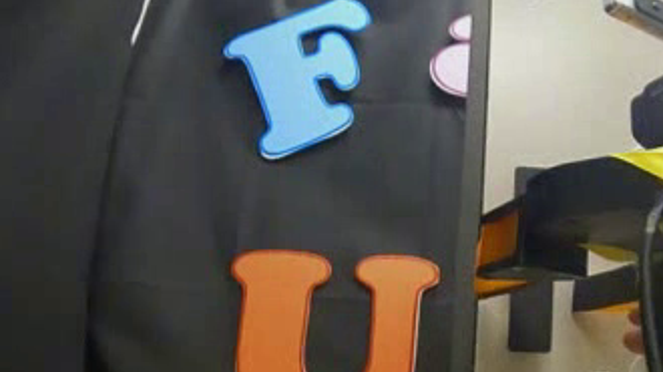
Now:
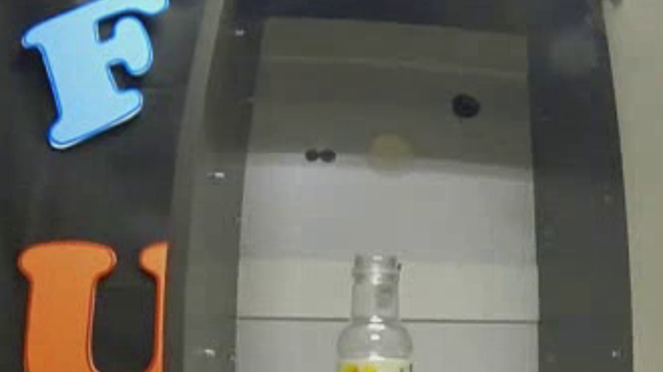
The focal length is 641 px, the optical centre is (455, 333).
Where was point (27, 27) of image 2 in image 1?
[228, 38]
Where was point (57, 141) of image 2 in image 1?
[267, 152]
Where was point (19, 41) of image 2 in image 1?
[221, 51]
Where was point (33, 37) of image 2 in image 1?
[235, 48]
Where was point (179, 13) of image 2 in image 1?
[382, 29]
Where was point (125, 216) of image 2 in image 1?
[343, 228]
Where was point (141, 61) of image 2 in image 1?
[349, 76]
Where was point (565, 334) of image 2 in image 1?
out of view
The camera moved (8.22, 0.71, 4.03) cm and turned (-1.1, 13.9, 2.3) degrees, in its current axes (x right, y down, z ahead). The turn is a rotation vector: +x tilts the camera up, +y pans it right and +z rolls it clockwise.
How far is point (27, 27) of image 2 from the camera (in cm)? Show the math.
In image 1: (228, 38)
Lens distortion: too large to triangulate
Depth by eye: about 80.3 cm
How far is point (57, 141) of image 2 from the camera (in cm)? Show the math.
In image 1: (267, 152)
Lens distortion: too large to triangulate
Depth by eye: about 81.2 cm
